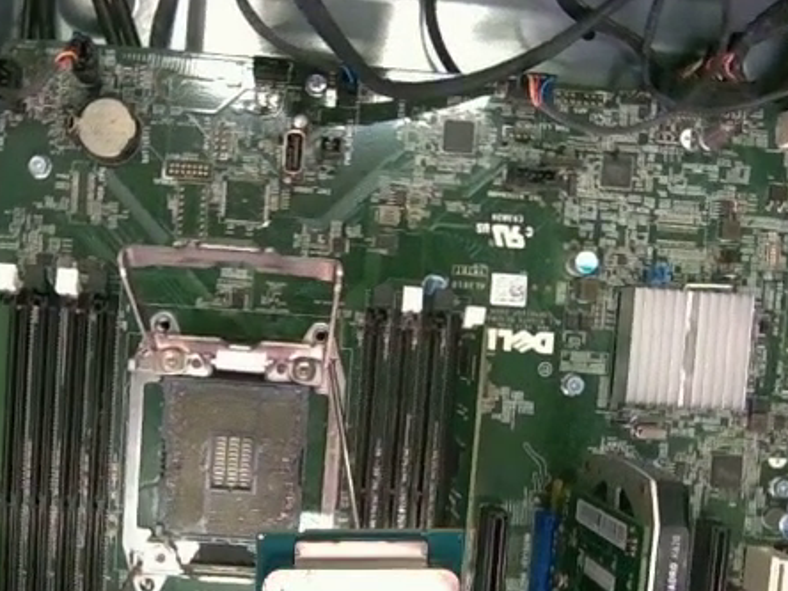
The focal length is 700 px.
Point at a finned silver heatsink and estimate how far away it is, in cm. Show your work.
Location: (685, 341)
Edges: (618, 345), (751, 352)
Size in the image = sqrt((751 - 618)^2 + (352 - 345)^2) = 133 px
Actual size ≈ 4.7 cm
Depth = focal length * actual size / size in the image = 700 * 4.7 / 133 = 24.7 cm
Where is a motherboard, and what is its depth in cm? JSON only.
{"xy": [295, 302], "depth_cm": 25.2}
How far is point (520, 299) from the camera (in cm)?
25.4
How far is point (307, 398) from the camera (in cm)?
24.9
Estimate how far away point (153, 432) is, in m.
0.250
